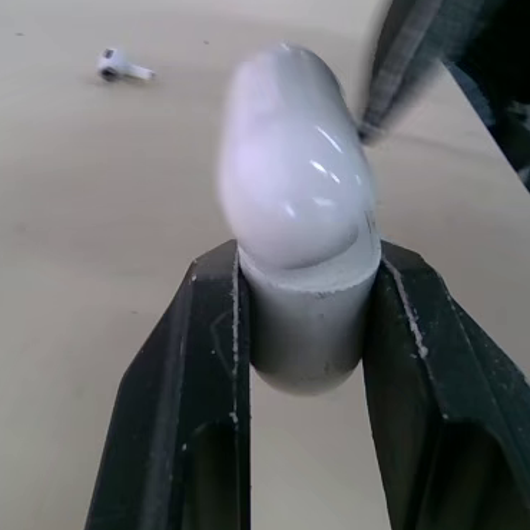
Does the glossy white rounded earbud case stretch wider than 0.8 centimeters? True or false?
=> true
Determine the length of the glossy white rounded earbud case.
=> The estimated length of the glossy white rounded earbud case is 5.2 centimeters.
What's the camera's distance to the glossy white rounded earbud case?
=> From the look of it, the glossy white rounded earbud case is 6.9 centimeters from the camera.
